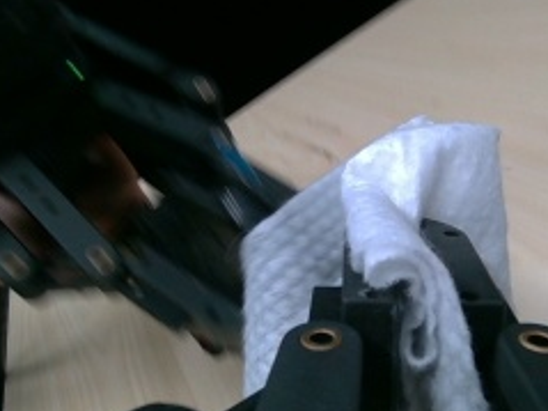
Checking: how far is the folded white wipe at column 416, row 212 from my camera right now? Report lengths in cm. The camera is 9.5 cm from the folded white wipe at column 416, row 212.
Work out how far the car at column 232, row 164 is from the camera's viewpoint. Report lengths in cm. Roughly 16.8 cm from the viewpoint.
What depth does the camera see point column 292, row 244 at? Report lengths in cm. Looks like 11.2 cm.
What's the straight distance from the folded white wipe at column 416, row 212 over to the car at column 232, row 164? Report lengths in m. I'd say 0.084 m.
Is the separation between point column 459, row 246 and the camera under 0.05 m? no
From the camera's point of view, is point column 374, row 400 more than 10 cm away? no
